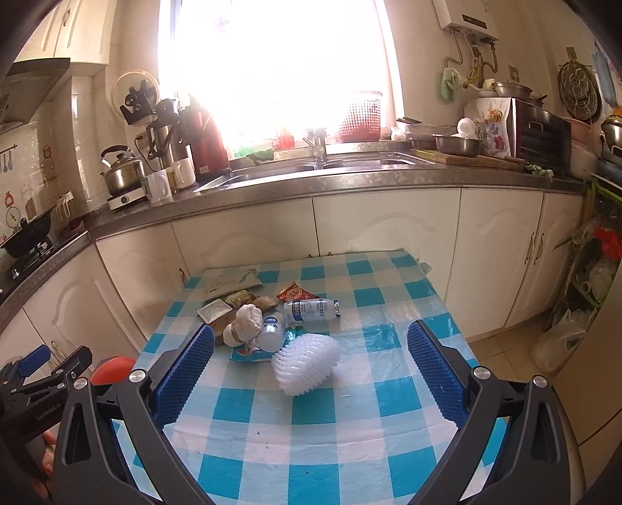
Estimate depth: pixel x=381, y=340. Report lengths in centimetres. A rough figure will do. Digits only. 36
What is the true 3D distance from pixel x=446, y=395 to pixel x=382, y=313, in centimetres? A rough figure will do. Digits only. 36
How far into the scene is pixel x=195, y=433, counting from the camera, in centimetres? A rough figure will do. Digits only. 23
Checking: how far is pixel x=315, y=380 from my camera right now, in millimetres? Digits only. 282
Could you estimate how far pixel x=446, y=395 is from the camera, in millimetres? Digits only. 67
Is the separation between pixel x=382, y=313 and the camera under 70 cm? Yes.
